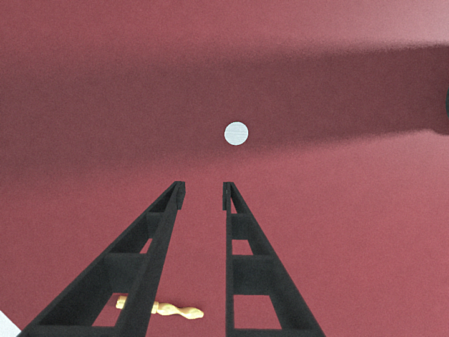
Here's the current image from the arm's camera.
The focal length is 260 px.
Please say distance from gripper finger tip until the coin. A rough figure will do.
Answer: approx. 4in
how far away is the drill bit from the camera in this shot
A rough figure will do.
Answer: approx. 12in
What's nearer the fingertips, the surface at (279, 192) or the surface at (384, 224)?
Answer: the surface at (279, 192)
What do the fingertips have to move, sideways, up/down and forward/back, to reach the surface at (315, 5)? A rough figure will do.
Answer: right: 3in, up: 3in, forward: 5in
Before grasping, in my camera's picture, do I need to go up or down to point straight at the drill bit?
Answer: down
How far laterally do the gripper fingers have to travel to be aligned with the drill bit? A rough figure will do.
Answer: left: 2in
